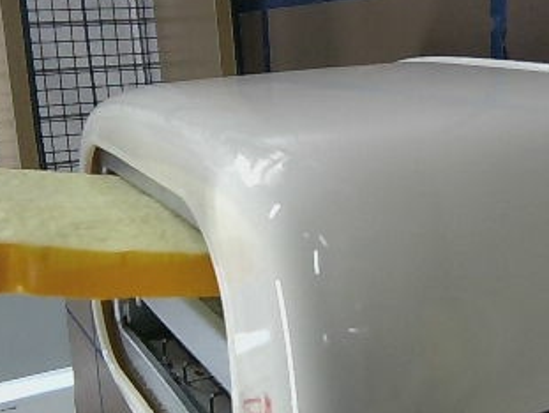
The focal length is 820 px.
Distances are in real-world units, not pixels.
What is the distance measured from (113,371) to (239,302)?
158mm

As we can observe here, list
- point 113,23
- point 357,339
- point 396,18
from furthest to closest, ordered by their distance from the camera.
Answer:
point 113,23, point 396,18, point 357,339

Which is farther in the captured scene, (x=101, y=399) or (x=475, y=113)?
(x=101, y=399)

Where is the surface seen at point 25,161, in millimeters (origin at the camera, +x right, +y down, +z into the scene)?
(-162, -30, 546)

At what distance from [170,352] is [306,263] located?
0.158 meters

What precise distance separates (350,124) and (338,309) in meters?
0.055

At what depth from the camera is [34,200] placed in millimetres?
250

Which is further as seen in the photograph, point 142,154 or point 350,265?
point 142,154

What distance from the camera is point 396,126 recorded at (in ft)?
0.663

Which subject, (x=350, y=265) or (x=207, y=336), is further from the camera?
(x=207, y=336)

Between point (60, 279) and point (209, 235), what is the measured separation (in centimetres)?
4.1

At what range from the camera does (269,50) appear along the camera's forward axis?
1.799 ft

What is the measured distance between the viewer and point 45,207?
245 millimetres

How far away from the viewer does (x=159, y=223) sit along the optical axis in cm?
24.1

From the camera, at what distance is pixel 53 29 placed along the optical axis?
2.313ft

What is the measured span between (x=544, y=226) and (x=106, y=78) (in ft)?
1.942

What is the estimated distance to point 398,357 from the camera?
0.169 meters

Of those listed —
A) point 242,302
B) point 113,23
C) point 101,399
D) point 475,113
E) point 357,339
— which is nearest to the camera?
point 357,339

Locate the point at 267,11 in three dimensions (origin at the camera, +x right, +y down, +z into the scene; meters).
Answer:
(-0.005, -0.129, 0.543)

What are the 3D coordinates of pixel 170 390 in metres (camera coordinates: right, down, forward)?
(-0.035, 0.063, 0.285)

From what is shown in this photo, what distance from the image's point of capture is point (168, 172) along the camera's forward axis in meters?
0.227

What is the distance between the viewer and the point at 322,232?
6.89 inches

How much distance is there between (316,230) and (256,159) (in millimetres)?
27
